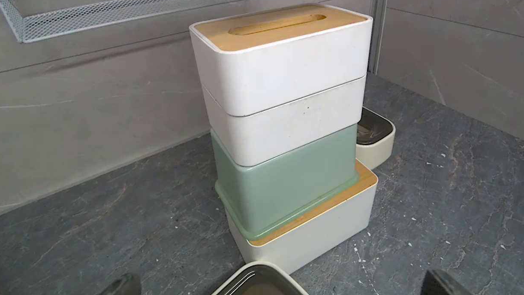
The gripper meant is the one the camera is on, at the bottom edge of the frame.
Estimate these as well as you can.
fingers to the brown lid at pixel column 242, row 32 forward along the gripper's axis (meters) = 0.236
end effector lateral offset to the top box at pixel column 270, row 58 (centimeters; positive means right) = -1.0
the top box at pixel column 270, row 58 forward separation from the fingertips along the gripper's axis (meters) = 0.193
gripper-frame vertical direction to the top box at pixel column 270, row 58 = up
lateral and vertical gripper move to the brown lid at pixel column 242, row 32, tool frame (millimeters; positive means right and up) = [-40, 40]
